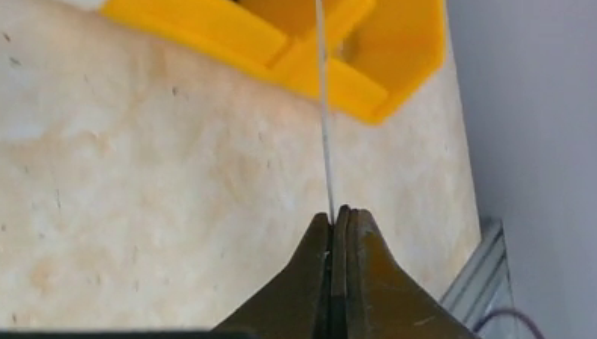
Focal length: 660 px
Input: Which is the closer of the two, the spot at pixel [227, 52] or the spot at pixel [525, 71]? Reply in plain English.
Output: The spot at pixel [227, 52] is the nearer one.
Input: Which one's nearer, the spot at pixel [222, 83] or the spot at pixel [180, 41]? Reply in plain English.
Output: The spot at pixel [180, 41] is closer to the camera.
Input: Is it the spot at pixel [550, 44] or the spot at pixel [162, 314] that's farther from the camera? Reply in plain English.
Output: I'd go with the spot at pixel [550, 44].
Input: Has the spot at pixel [218, 208] got more than 7 inches of space between it and the camera? Answer yes or no.
Output: Yes
Input: Roughly how far is the spot at pixel [162, 314] from the spot at pixel [227, 52] in the actual scene? Reply in plain English.
Output: My estimate is 5.1 inches.
